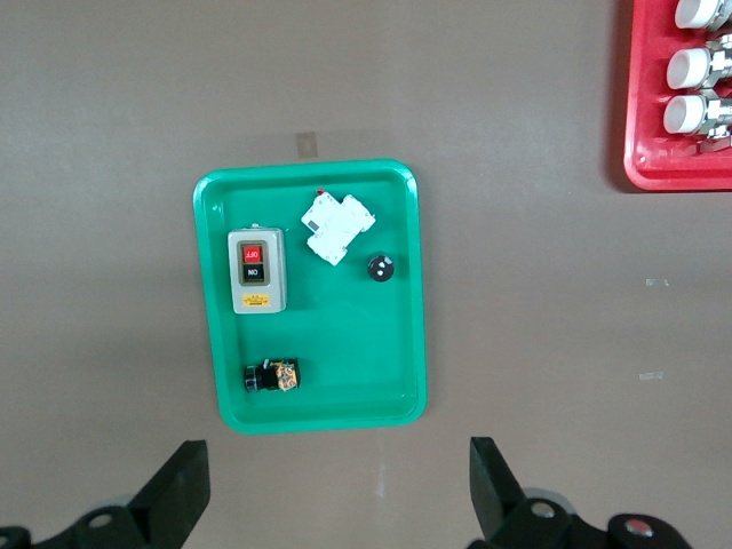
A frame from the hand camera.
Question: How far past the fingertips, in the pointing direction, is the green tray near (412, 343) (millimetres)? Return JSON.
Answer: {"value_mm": 379}

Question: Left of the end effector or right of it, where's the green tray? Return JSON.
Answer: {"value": "right"}

